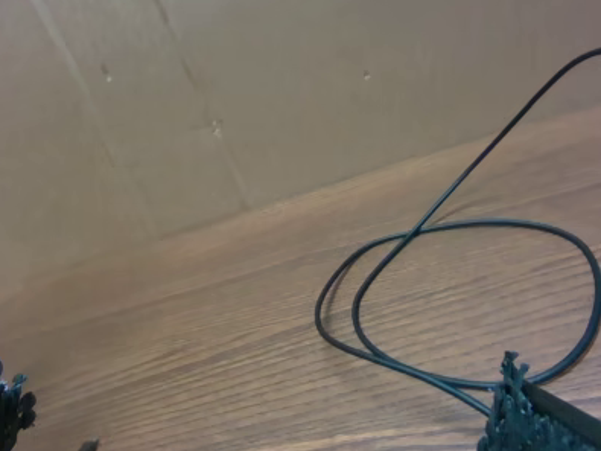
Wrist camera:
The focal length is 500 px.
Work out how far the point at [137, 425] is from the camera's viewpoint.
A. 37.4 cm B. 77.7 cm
A. 37.4 cm

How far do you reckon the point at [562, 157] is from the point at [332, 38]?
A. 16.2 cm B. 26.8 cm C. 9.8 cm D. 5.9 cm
B. 26.8 cm

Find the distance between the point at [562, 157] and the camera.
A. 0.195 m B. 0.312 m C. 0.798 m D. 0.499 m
D. 0.499 m

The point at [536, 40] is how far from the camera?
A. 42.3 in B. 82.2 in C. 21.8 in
C. 21.8 in

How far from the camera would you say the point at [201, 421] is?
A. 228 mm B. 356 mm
B. 356 mm

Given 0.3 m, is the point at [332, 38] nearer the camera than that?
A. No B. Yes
A. No

